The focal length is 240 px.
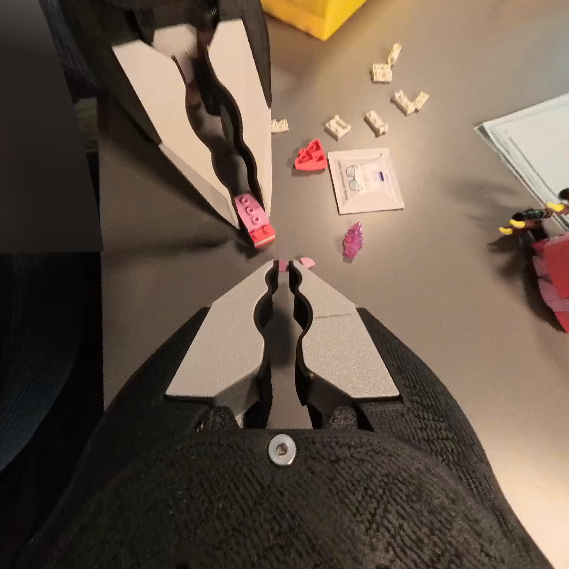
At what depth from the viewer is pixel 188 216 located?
17.4cm

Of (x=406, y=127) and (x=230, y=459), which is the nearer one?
(x=230, y=459)

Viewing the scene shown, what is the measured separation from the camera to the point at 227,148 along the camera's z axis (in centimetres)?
19.2

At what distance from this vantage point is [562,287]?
14.7 centimetres

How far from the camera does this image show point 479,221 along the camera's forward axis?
17.9cm

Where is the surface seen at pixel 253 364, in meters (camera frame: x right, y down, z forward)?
(-0.009, 0.025, 0.073)

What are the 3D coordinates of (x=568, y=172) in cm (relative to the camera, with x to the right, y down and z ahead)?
(22.8, -9.0, 19.1)

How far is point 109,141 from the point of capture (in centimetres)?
19.1

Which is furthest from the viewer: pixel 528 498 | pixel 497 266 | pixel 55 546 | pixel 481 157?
pixel 481 157

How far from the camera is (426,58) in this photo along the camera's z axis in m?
0.229

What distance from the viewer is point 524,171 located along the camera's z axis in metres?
0.191

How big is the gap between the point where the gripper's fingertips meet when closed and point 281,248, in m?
0.019

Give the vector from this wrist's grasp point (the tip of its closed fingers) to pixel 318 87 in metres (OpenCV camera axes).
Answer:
(0.031, -0.164, 0.061)

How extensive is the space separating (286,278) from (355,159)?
114 mm

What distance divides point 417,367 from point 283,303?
0.312 feet

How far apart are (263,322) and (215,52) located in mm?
142

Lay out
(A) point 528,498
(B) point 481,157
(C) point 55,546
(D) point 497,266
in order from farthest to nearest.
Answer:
(B) point 481,157, (D) point 497,266, (A) point 528,498, (C) point 55,546

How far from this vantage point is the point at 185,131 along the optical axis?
130mm

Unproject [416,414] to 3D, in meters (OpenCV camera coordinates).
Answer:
(0.033, 0.033, 0.060)

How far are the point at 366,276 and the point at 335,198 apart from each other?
0.214ft

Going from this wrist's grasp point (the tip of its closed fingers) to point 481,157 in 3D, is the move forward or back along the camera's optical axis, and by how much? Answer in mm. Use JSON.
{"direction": "forward", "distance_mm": 43}

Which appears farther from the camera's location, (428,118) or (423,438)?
(428,118)

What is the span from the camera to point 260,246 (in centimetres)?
16.8

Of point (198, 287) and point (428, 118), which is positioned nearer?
point (198, 287)

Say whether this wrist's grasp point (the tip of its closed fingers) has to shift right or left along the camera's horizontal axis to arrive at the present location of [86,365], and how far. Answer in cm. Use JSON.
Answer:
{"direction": "left", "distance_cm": 18.3}

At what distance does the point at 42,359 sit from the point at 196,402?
0.209 m
